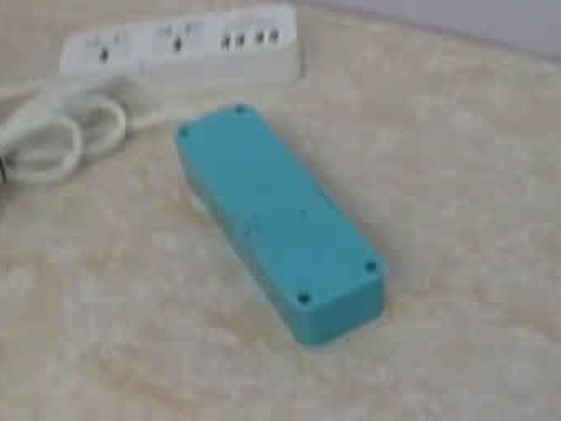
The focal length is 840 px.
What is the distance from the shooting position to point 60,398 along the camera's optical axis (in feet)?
1.298

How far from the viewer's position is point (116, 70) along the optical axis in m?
0.540

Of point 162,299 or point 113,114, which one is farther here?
point 113,114

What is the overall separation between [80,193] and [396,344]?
21.7 cm

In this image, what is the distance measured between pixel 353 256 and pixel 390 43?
0.733 ft

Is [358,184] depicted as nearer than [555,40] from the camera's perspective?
Yes

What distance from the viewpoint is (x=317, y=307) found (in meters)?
0.380

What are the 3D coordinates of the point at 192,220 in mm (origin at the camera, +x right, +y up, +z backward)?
(-50, -5, -472)

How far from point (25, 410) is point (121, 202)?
145mm

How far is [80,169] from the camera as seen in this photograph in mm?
517

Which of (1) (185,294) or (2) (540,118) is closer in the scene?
(1) (185,294)

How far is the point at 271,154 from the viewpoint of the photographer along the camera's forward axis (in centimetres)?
45.7

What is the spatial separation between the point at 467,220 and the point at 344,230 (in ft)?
0.260

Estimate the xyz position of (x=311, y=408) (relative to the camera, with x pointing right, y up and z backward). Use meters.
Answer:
(0.014, -0.090, -0.378)

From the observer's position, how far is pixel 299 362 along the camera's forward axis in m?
0.396

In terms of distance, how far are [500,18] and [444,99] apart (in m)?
0.077

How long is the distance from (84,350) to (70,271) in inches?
2.27

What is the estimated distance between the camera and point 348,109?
0.526 m

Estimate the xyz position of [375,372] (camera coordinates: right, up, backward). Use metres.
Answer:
(0.045, -0.075, -0.388)

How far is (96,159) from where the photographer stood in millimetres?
521

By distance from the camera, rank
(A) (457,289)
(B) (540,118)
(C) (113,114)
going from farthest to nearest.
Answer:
1. (C) (113,114)
2. (B) (540,118)
3. (A) (457,289)

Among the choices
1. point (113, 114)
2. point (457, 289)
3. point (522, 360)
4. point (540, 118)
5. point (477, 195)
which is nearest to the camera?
point (522, 360)

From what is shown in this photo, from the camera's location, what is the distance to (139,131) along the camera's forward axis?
53.7 cm
